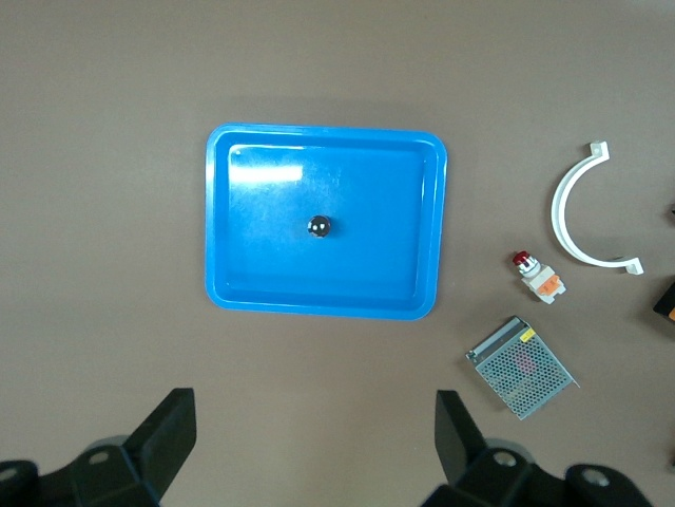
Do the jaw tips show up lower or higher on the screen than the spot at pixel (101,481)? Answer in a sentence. In the image, the jaw tips appear higher than the spot at pixel (101,481).
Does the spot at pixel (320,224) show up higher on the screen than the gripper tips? Yes.
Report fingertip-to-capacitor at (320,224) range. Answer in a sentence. The capacitor at (320,224) is located 403 millimetres from the end effector's fingertips.
